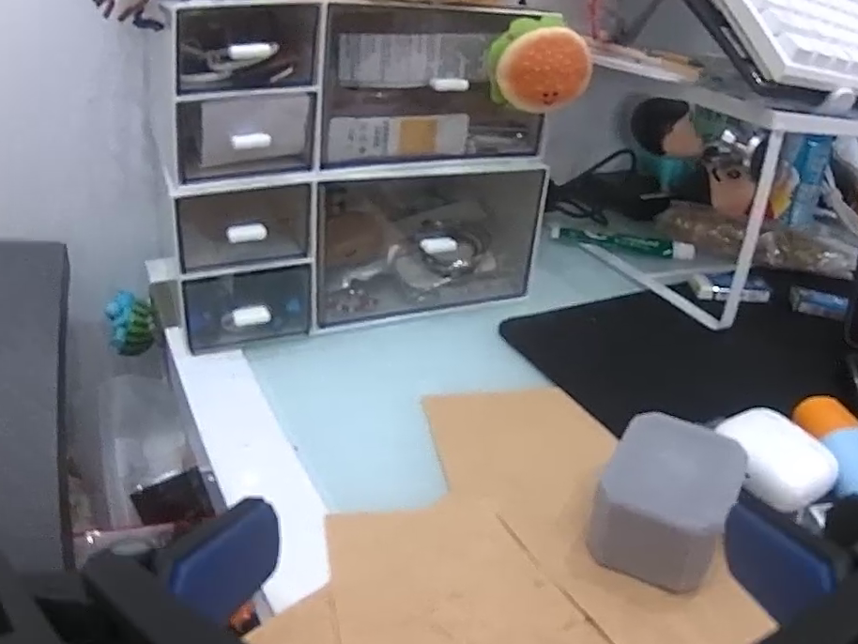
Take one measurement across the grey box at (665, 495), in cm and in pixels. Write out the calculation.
Real size ≈ 6.2 cm
Edges: (635, 577), (692, 424)
Size in the image = √((692 − 635)² + (577 − 424)²) = 163 px
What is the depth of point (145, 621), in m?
0.07
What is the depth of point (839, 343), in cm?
43.0
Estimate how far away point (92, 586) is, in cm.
7.5
